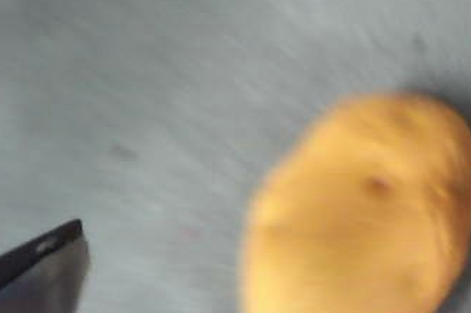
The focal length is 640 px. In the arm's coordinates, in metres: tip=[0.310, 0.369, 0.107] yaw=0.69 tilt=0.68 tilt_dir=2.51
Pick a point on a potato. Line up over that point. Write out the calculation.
Potato: at (361, 236)
Where the gripper would land: (343, 254)
Error right in the picture ≈ 0.005 m
Error up in the picture ≈ 0.005 m
Picture right, in the arm's axes = (cos(yaw), sin(yaw)) = (cos(0.69), sin(0.69)) = (0.771, 0.637)
Picture up, in the arm's axes = (-sin(yaw), cos(yaw)) = (-0.637, 0.771)
Move = error right * picture right + error up * picture up = 0.005 * (0.771, 0.637) + 0.005 * (-0.637, 0.771) = (0.001, 0.007) m
New position = tip + move = (0.310, 0.369) + (0.001, 0.007) = (0.311, 0.376) m
Distance to move = sqrt(0.001^2 + 0.007^2) = 0.007 m
Lined up before the move (within 0.02 m)? 0.007 < 0.02, so yes
